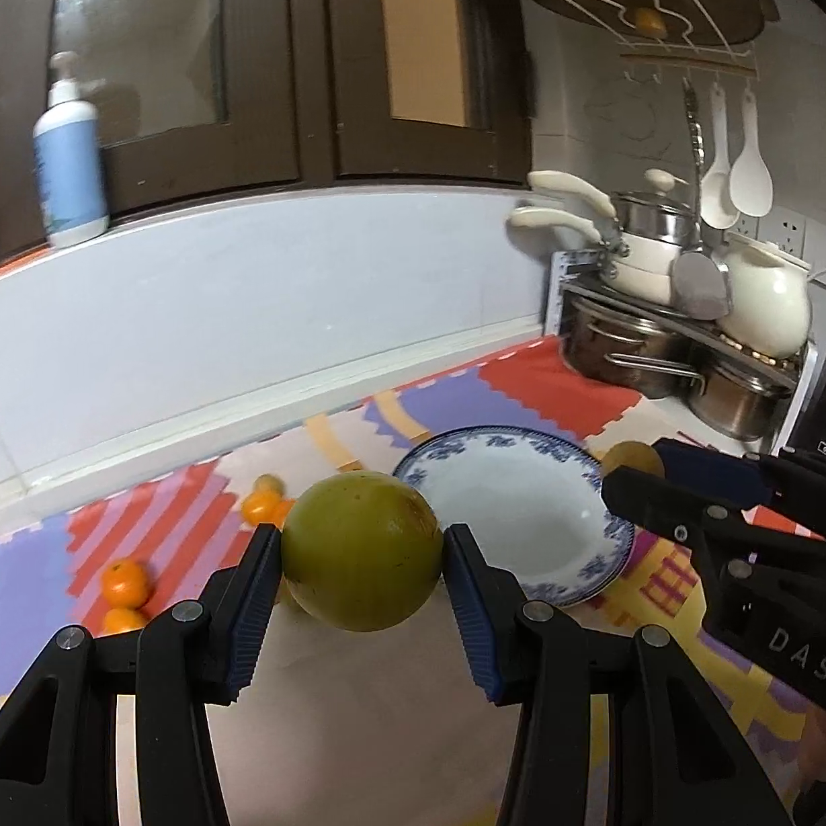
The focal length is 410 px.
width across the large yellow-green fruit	0.042 metres
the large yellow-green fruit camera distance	0.095 metres
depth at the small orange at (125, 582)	0.249 metres
